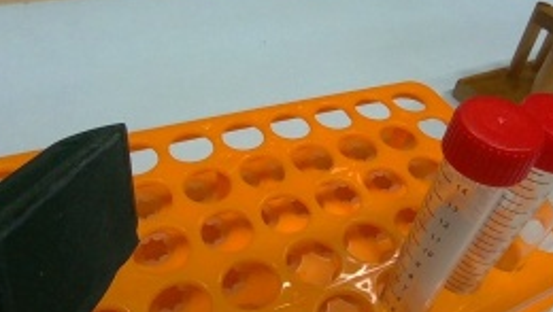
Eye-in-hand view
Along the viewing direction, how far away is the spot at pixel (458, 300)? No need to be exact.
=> 0.15 m.
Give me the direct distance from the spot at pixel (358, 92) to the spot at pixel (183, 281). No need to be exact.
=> Roughly 0.13 m.
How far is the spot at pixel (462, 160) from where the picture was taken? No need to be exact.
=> Somewhere near 0.10 m.
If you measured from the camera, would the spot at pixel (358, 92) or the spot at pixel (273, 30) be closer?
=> That would be the spot at pixel (358, 92).
